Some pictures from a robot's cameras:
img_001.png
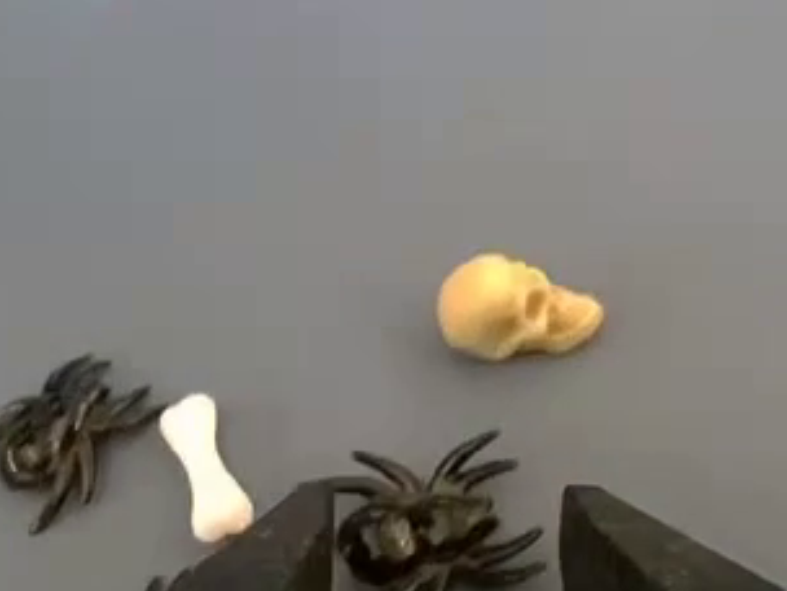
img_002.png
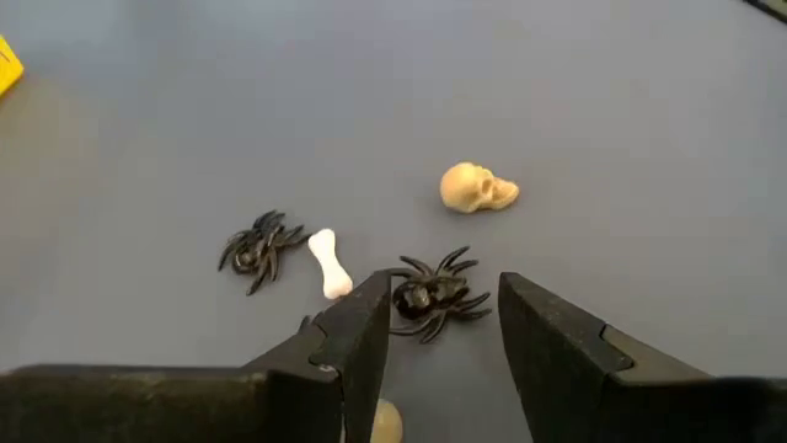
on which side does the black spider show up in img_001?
left
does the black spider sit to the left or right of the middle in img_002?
left
